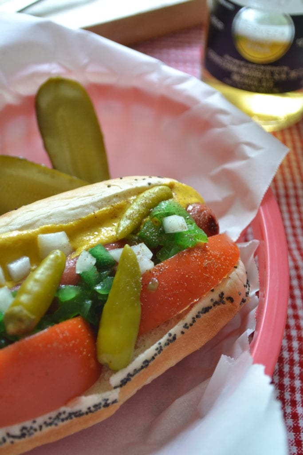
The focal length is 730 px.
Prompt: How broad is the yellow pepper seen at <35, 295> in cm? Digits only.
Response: 1.4

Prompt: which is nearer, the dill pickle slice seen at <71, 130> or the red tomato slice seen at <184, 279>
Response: red tomato slice

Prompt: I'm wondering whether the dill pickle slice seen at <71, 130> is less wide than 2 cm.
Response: No

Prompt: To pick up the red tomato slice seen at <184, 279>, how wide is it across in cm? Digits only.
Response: 2.2

